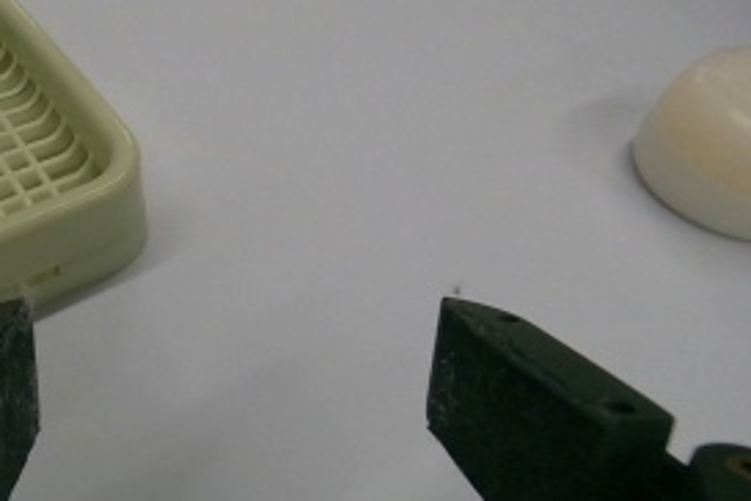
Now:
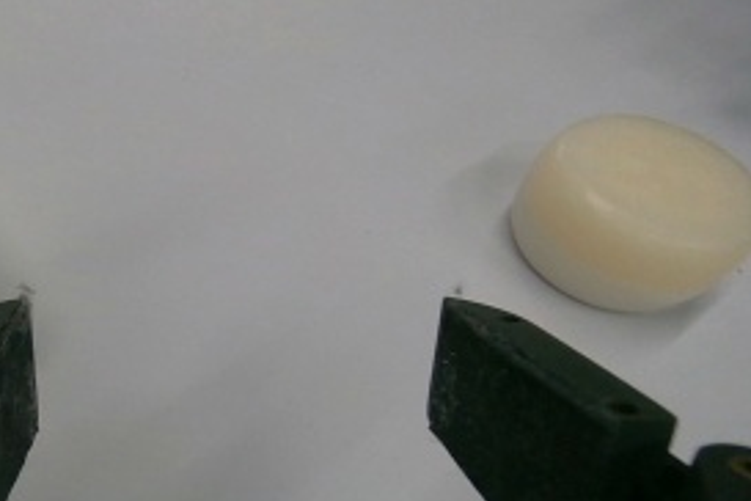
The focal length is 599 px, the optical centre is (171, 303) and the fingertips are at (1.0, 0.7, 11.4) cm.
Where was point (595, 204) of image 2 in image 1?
[742, 123]
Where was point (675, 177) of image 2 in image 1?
out of view
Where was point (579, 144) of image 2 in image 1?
[721, 69]
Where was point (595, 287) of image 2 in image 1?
[734, 216]
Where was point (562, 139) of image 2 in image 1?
[700, 67]
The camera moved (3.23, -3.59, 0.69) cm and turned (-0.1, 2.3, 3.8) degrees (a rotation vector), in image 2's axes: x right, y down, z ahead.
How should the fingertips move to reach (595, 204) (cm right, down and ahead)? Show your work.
Match in image 1: (742, 123)
Lens distortion: small
Corrected for the turn = (742, 123) rotated by (0.1, -2.3, -3.8) degrees = (686, 93)
Parallax in y = 93 - 204 = -111 px
Pixels from centre = 93 - 303 = -210 px
Depth = (focal length · move down - pixels from centre · move ahead) / parallax = (599 · (-3.59) - (-210) · 0.69) / (-111) = (-2150.41 - (-144.9)) / (-111) = -2005.51 / (-111) = 18.1 cm
Right of the camera ≈ 13.0 cm
Down from the camera ≈ -3.0 cm
From the fingertips = (right, down, depth) - fingertips = (13.0, -3.0, 18.1) - (1.0, 0.7, 11.4) = (12.0, -3.7, 6.7) cm
Between the fingers? no
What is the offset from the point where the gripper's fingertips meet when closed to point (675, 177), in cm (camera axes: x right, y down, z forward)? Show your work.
Match in image 1: out of view, so can't triangulate
Depth ≈ 18.6 cm
Right of the camera ≈ 15.8 cm
Down from the camera ≈ -4.0 cm
From the fingertips = (right, down, depth) - fingertips = (15.8, -4.0, 18.6) - (1.0, 0.7, 11.4) = (14.8, -4.7, 7.2) cm
Between the fingers? no
